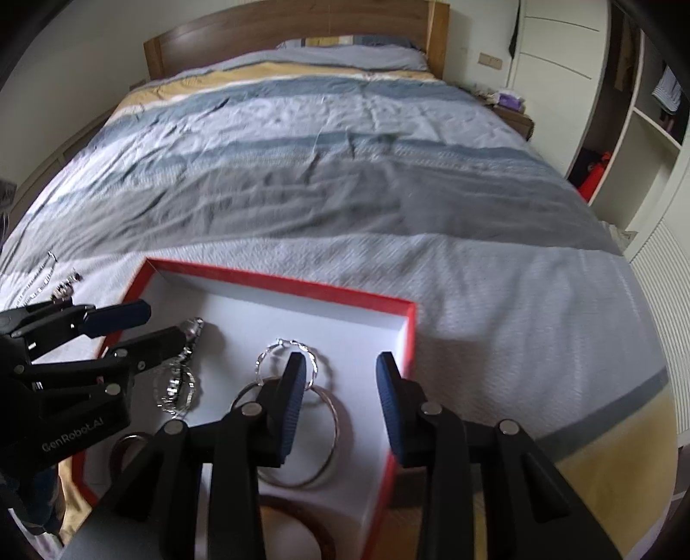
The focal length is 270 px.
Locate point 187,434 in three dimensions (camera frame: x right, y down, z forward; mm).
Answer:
(-47, 44, 62)

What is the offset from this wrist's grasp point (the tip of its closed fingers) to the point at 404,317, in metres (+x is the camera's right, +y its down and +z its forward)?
(0.037, -0.020, 0.027)

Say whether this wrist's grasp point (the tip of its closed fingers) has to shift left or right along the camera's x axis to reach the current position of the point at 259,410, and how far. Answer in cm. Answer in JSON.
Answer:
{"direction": "left", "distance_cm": 2.7}

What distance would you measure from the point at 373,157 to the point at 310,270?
0.707 ft

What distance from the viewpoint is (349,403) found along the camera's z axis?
0.150 metres

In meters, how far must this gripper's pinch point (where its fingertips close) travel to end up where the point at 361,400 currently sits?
0.039

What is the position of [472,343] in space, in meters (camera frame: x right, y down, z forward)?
(0.092, 0.038, 0.167)

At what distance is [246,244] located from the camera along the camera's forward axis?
0.223 metres

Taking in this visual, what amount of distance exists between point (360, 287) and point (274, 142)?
1.029 feet

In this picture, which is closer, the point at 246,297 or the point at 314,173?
the point at 246,297

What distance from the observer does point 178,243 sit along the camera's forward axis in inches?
9.28

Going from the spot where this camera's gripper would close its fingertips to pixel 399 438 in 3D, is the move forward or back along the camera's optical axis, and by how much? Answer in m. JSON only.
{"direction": "back", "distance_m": 0.060}

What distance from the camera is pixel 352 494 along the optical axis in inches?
4.69

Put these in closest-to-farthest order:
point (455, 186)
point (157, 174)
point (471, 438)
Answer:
1. point (471, 438)
2. point (455, 186)
3. point (157, 174)

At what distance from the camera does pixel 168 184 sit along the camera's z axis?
316 mm

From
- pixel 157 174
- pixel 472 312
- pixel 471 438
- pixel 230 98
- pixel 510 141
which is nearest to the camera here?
pixel 471 438

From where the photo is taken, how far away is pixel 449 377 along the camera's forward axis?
155 millimetres

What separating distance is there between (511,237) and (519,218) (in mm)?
48

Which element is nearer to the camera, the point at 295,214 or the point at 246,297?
the point at 246,297

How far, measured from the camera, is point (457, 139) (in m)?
0.393

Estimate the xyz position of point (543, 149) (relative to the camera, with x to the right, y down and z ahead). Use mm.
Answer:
(1081, -752, 954)

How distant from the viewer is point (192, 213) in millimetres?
264

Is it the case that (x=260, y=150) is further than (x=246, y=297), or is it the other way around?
(x=260, y=150)

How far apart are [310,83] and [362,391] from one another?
90.0cm

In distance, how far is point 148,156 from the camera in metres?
0.393

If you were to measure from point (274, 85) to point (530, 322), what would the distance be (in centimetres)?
97.4

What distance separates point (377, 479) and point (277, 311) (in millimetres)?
129
